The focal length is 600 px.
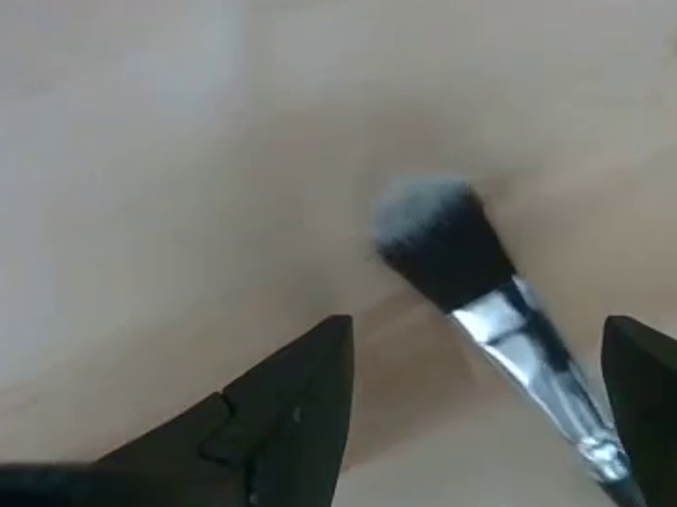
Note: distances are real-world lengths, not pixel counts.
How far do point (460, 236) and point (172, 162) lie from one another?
0.054 meters

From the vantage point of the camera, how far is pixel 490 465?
12.5 centimetres

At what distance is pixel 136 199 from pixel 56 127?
0.057 feet

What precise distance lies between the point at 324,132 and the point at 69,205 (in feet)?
0.150

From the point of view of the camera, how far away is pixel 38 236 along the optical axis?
0.113 m

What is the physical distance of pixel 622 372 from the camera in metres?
0.092

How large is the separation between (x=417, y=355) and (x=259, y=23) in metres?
0.068

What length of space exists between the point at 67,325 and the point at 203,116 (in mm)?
45

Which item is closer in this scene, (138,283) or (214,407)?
(214,407)

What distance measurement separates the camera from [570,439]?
4.89 inches

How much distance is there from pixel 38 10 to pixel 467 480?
11.8 centimetres

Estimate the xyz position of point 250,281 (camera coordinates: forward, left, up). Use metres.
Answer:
(0.115, 0.016, -0.005)

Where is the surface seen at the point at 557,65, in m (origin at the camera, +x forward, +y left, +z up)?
(0.110, -0.042, 0.036)

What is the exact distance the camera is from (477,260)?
11.6 centimetres

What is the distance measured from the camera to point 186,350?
0.385ft

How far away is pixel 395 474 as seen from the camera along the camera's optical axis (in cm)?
12.4

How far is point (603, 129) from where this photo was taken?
0.112 metres

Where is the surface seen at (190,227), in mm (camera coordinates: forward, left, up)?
(113, 26, 5)

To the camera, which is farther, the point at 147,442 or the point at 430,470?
the point at 430,470

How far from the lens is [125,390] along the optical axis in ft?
0.389

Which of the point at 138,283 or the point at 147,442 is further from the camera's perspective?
the point at 138,283
